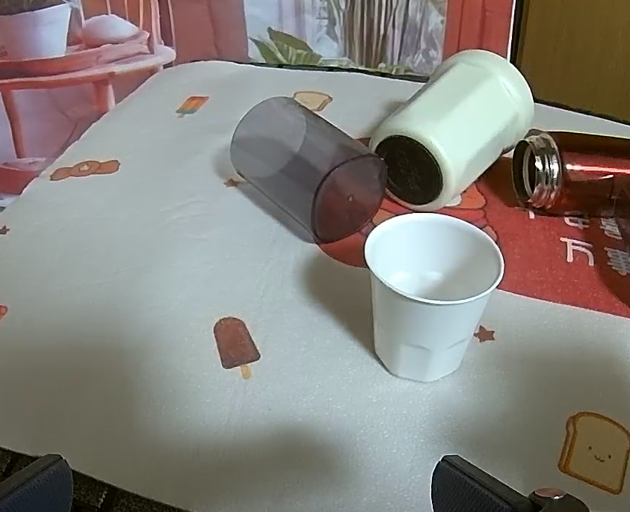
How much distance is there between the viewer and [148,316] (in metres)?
0.318

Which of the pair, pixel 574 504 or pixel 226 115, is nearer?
pixel 574 504

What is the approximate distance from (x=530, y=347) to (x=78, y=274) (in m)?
0.287

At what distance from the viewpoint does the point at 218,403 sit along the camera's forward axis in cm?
27.3

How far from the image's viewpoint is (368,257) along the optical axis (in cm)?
26.4

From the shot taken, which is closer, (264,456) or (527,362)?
(264,456)

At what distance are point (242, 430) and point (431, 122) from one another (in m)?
0.234

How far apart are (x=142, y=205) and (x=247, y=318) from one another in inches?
5.79

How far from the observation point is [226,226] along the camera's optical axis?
0.385 meters

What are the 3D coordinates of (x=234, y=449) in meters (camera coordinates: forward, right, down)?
(0.253, -0.038, 0.092)

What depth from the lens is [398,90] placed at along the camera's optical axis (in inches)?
22.62

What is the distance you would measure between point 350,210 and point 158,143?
0.214 metres

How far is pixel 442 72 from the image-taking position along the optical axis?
417 millimetres

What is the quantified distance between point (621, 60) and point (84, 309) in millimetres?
697

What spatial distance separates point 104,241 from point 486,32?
634 mm

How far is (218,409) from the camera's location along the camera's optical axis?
0.270 meters

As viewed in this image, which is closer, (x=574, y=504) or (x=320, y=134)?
(x=574, y=504)

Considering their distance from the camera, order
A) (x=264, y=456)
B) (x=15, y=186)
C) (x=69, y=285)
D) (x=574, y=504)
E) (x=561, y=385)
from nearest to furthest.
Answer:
(x=574, y=504) → (x=264, y=456) → (x=561, y=385) → (x=69, y=285) → (x=15, y=186)

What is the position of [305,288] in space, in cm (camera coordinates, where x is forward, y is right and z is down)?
(33.8, -0.6, 2.0)

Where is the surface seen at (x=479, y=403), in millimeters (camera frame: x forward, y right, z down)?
(276, 87, 74)

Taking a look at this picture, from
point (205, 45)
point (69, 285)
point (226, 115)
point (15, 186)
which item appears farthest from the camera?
point (15, 186)

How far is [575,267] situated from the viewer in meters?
0.363

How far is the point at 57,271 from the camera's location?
0.349 metres
